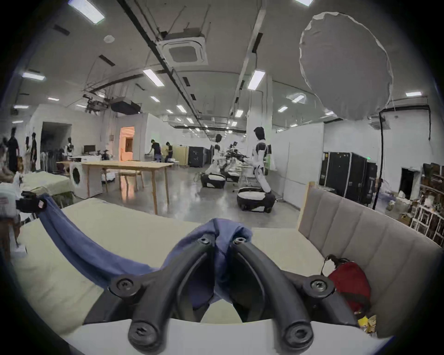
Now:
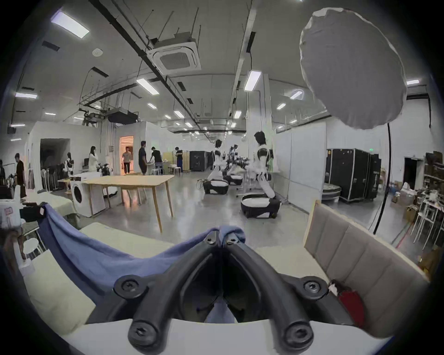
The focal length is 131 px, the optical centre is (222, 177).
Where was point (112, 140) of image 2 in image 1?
[113, 129]
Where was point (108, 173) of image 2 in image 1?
[108, 159]
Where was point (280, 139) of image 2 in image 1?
[279, 139]
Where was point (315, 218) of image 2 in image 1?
[308, 199]
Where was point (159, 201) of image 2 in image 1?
[157, 188]
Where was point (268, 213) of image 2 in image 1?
[263, 207]
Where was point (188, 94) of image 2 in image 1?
[192, 90]
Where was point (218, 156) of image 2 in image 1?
[217, 150]
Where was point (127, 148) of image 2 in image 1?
[127, 139]
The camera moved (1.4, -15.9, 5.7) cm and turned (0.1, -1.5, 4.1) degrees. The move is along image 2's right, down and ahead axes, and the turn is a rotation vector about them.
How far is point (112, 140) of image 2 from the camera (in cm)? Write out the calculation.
Match in image 1: (113, 129)
Lens distortion: too large to triangulate
Estimated depth ≈ 561.6 cm
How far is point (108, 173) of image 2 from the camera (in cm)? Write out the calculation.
Match in image 1: (108, 159)
Lens distortion: too large to triangulate
Estimated depth ≈ 287.8 cm
